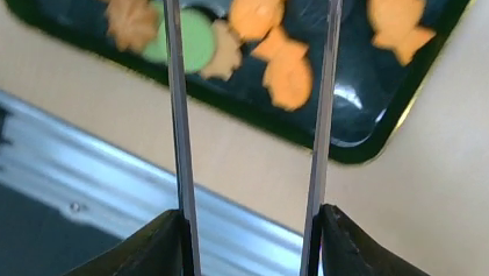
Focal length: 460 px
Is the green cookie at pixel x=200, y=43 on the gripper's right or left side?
left
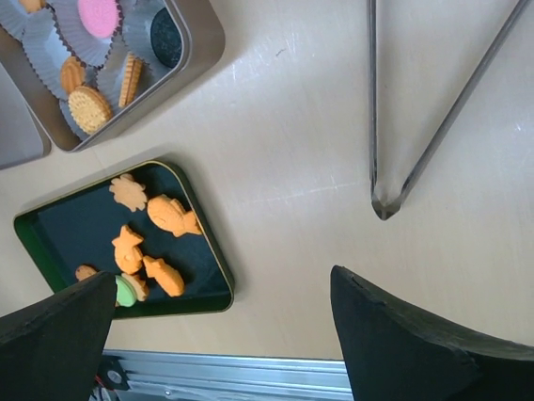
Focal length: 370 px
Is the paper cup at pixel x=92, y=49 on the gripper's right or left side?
left
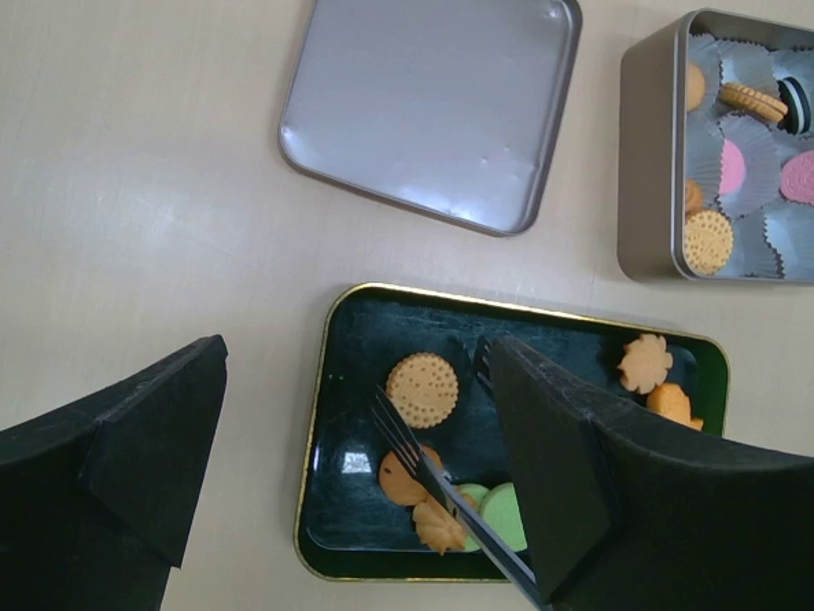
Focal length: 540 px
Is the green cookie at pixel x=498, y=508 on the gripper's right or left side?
right
